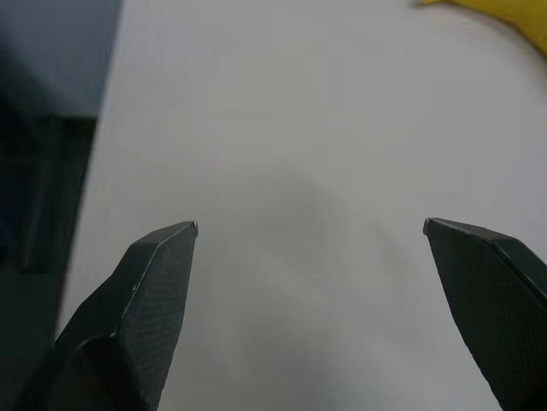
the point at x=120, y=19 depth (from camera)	11.9in
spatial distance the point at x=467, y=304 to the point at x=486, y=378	0.6in
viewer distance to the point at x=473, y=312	3.0in
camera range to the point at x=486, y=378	2.8in
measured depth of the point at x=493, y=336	2.8in
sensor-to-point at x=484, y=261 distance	2.9in
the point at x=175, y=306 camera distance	3.1in
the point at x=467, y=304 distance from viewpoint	3.1in
